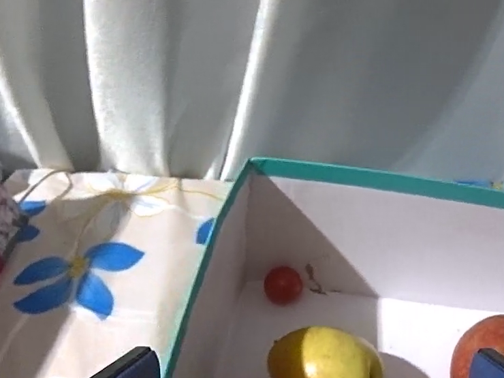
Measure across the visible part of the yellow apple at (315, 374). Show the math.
True span: about 6.4 cm
Opposite edges: (268, 373), (382, 376)
Apparent span = sqrt((382 - 268)^2 + (376 - 373)^2) = 114 px
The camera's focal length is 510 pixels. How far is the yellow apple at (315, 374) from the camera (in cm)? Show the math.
Distance from the camera = focal length * true span / apparent span = 510 * 6.4 / 114 = 28.6 cm
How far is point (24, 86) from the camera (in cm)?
40.4
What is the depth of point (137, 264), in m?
0.387
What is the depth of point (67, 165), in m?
0.480
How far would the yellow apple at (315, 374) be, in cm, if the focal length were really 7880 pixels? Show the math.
Distance from the camera = focal length * true span / apparent span = 7880 * 6.4 / 114 = 442.4 cm
